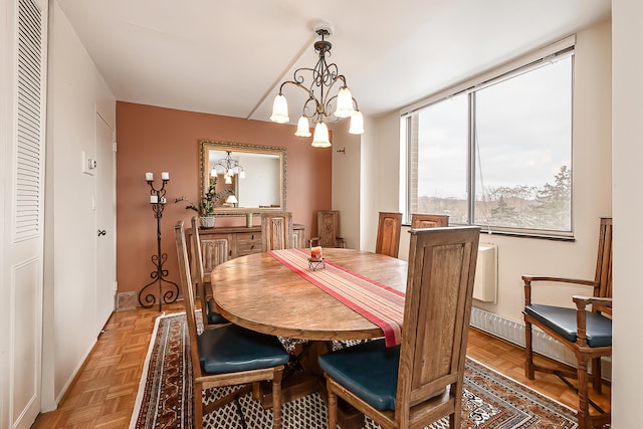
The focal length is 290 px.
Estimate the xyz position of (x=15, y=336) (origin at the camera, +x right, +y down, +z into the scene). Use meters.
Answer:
(-1.43, 0.57, 1.36)

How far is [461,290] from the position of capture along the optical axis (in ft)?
3.55

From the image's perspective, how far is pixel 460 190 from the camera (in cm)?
302

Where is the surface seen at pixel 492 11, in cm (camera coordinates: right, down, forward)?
(108, -128, 182)

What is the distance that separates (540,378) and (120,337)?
11.0 ft

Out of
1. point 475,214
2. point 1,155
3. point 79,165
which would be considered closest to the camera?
point 1,155

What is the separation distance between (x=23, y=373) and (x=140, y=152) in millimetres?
2618

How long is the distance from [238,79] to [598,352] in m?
3.29

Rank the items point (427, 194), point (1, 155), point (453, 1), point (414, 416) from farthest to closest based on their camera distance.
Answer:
1. point (427, 194)
2. point (453, 1)
3. point (1, 155)
4. point (414, 416)

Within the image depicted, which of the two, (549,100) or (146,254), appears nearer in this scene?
(549,100)

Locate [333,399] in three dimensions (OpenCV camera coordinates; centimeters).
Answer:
(5, 79, 125)

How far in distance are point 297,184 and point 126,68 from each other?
7.95ft

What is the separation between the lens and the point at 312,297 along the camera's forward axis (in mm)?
1411

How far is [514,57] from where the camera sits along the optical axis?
2.40 m

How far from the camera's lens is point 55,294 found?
1710 millimetres

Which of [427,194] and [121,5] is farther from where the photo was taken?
[427,194]

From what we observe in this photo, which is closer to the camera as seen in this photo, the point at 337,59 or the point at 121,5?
the point at 121,5

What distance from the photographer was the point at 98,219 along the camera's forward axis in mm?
2635

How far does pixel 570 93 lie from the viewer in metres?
2.16

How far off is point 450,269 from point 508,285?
1.90 metres

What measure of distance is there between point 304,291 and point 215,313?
2.57ft

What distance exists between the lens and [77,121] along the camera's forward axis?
2.05 m

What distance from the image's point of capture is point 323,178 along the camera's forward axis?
181 inches
